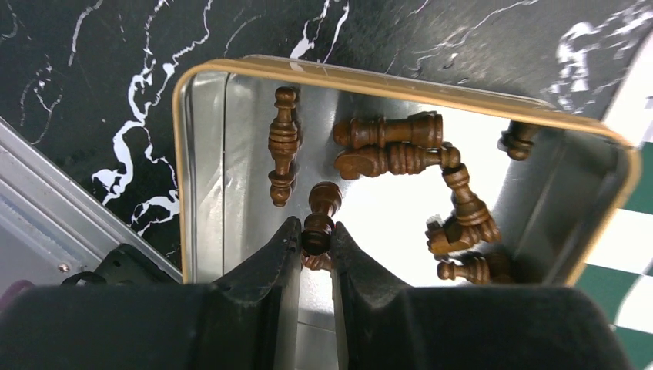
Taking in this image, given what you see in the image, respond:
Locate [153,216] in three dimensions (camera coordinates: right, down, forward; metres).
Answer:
(-0.121, 0.021, 0.240)

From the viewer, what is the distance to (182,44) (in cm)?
18.5

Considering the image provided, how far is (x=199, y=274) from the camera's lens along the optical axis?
20.9cm

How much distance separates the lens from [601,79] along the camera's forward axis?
156mm

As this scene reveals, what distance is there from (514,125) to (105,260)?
30.0 centimetres

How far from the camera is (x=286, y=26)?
17.2 centimetres

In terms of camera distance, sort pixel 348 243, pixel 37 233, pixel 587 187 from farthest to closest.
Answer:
1. pixel 37 233
2. pixel 587 187
3. pixel 348 243

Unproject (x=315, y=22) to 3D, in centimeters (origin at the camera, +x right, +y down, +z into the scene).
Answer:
(-0.3, -8.4, 16.9)

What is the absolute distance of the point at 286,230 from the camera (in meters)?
0.13

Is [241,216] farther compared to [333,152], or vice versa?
[241,216]

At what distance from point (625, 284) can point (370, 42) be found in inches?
8.03

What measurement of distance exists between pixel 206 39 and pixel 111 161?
113 millimetres

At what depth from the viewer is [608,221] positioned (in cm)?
12.6

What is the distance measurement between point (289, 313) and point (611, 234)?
0.19 m

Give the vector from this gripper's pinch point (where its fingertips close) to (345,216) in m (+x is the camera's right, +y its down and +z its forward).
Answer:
(0.018, 0.000, 0.059)

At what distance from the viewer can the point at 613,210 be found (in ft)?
0.41

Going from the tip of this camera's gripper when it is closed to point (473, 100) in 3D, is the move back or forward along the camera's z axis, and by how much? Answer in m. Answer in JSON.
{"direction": "back", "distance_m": 0.021}

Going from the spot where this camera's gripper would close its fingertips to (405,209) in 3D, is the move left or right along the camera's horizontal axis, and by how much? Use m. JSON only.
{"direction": "right", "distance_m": 0.053}

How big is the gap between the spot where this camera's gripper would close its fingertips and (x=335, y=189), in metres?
0.03

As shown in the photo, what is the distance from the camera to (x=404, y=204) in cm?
19.7

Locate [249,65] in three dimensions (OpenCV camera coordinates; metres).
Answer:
(-0.029, -0.050, 0.134)

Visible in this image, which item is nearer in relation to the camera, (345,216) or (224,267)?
(345,216)

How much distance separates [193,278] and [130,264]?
0.11m

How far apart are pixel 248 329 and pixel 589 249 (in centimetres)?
14.5

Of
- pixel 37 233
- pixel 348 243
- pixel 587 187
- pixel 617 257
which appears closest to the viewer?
pixel 348 243

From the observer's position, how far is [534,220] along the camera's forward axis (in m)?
0.18
